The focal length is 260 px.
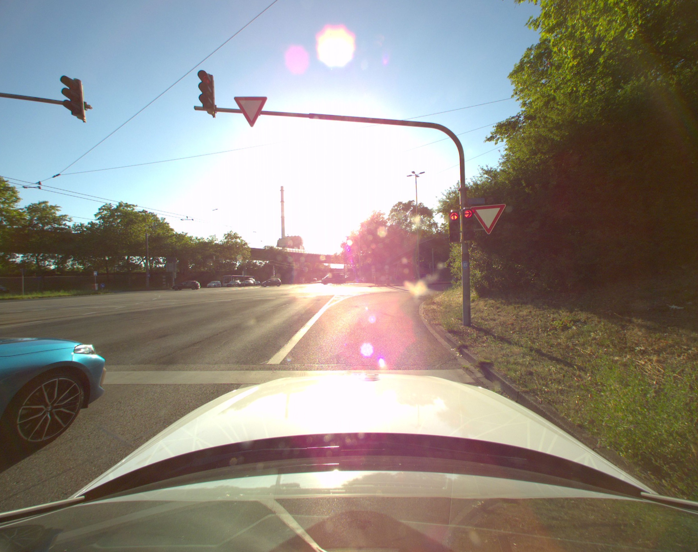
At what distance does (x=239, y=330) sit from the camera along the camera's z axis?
7.61 m

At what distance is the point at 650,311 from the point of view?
465 centimetres

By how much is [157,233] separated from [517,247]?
69.5 meters

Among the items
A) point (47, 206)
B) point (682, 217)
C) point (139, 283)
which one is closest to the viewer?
point (682, 217)

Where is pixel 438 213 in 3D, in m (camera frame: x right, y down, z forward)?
(3.55, -2.55, 11.01)

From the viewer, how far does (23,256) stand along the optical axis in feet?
158

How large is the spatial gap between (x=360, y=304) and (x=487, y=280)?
6.01m

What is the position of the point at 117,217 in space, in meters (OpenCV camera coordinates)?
(-48.39, -11.52, 53.42)

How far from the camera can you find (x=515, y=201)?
7.59 meters

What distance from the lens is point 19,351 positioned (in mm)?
2300

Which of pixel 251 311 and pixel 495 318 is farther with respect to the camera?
pixel 251 311

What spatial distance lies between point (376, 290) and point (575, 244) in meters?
17.5

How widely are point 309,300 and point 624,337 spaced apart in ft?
47.5

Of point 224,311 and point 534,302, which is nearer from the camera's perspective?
point 534,302

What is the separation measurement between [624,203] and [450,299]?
6864 mm

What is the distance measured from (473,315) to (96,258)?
73.8m

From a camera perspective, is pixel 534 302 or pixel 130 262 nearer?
pixel 534 302

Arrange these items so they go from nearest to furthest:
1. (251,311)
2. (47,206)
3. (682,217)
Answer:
(682,217), (251,311), (47,206)

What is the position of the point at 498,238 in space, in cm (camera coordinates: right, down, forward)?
(487, -120, 878)

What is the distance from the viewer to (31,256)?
47.9m

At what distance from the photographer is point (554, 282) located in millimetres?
7174

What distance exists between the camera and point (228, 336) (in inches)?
268

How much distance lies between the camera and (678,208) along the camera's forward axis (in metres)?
5.89
